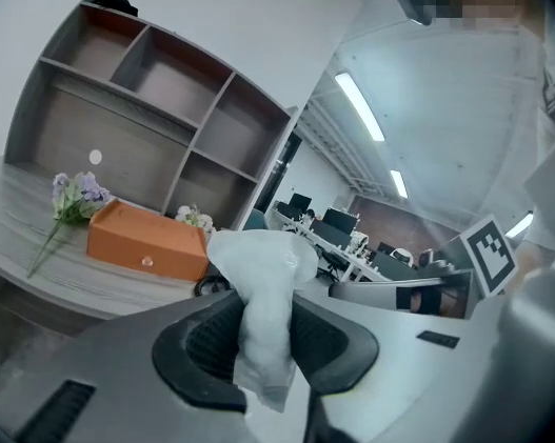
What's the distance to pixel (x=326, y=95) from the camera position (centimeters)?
196.4
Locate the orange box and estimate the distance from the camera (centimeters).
(x=147, y=240), 24.2 cm
